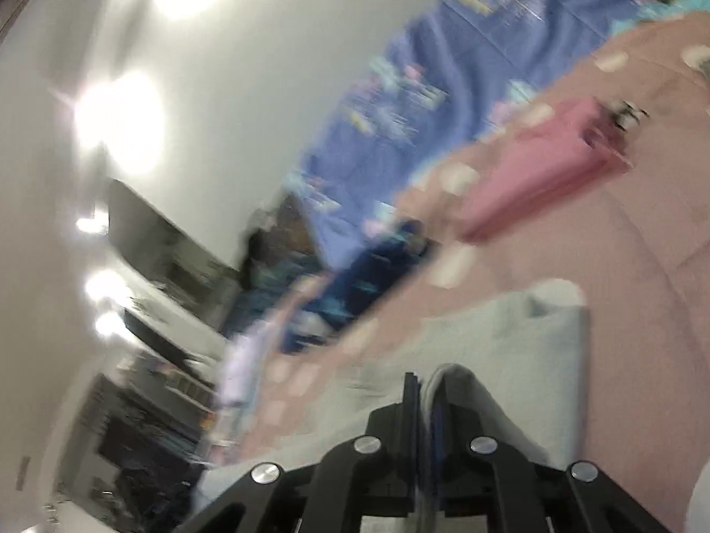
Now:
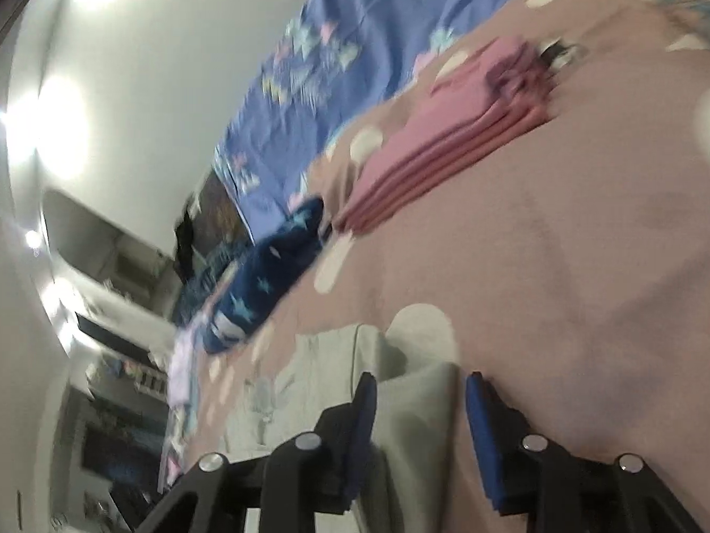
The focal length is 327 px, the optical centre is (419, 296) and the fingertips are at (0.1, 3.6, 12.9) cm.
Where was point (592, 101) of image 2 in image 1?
[657, 156]
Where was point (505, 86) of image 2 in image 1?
[595, 140]
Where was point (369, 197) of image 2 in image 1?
[494, 214]
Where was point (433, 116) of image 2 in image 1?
[536, 159]
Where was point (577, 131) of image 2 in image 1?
[649, 176]
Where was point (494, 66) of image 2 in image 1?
[585, 122]
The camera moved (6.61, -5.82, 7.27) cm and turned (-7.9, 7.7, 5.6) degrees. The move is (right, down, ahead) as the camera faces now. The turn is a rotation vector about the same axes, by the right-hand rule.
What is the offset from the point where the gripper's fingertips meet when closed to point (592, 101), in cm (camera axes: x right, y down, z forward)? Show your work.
Same point in image 1: (657, 156)
Lens distortion: too large to triangulate
Estimated depth ≈ 14.7 cm
Right of the camera ≈ 10.1 cm
Down from the camera ≈ -11.5 cm
From the fingertips = (right, down, depth) - fingertips = (10.1, -11.5, 14.7) - (0.1, 3.6, 12.9) = (10.0, -15.1, 1.8) cm
Between the fingers? no
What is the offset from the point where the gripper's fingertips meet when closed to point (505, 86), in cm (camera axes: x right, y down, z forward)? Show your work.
Same point in image 1: (595, 140)
Lens distortion: too large to triangulate
Estimated depth ≈ 20.7 cm
Right of the camera ≈ 6.6 cm
Down from the camera ≈ -16.1 cm
From the fingertips = (right, down, depth) - fingertips = (6.6, -16.1, 20.7) - (0.1, 3.6, 12.9) = (6.5, -19.7, 7.8) cm
Between the fingers? no
